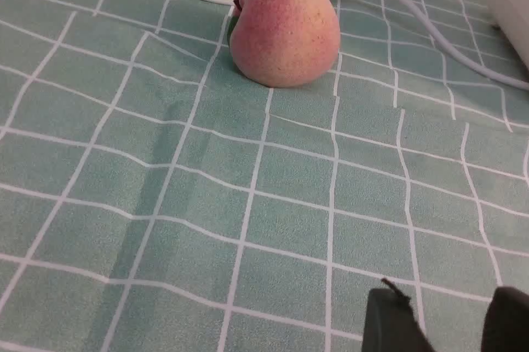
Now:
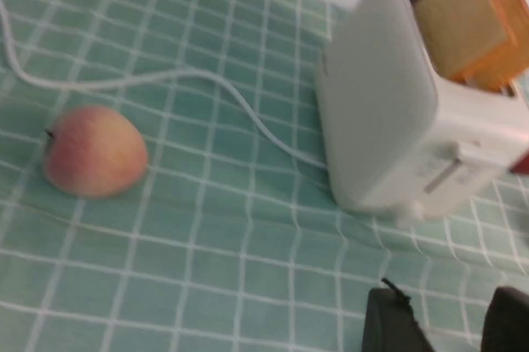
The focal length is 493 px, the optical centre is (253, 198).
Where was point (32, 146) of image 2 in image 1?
[213, 46]
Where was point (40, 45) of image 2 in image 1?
out of view
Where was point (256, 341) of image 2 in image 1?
[513, 252]
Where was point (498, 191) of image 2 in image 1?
out of view
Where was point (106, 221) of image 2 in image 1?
[302, 113]
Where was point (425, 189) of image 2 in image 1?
out of view
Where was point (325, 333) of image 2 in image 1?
out of view
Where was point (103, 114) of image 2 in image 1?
out of view
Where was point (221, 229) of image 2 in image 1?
[431, 134]
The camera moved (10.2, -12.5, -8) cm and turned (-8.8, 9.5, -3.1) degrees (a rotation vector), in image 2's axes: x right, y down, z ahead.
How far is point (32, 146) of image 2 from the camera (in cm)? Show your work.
Same point in image 1: (213, 46)
Lens distortion: small
With the camera's turn undone = (213, 46) rotated by (8.8, -9.5, 3.1) degrees = (135, -52)
Disparity in y = -52 - 146 = -198 px
Pixels from centre = -52 - 198 = -250 px
Depth = (focal length × move down - pixels from centre × move ahead) / disparity = (493 × (-12.5) - (-250) × (-8)) / (-198) = (-6162.5 - 2000) / (-198) = -8162.5 / (-198) = 41.2 cm
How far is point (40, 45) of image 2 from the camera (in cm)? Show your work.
Same point in image 1: out of view, so can't triangulate
Estimated depth ≈ 47.5 cm
